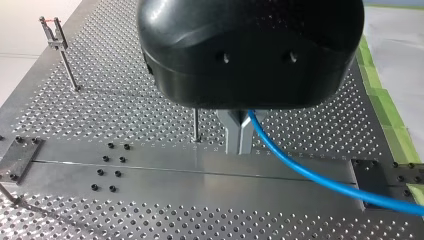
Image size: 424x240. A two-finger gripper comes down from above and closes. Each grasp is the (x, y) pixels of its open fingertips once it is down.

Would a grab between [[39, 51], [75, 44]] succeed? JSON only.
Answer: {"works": false, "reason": "misses"}

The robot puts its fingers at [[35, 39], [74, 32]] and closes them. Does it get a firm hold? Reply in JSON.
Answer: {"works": true}

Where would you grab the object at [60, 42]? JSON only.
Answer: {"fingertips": [[41, 39], [69, 33]]}

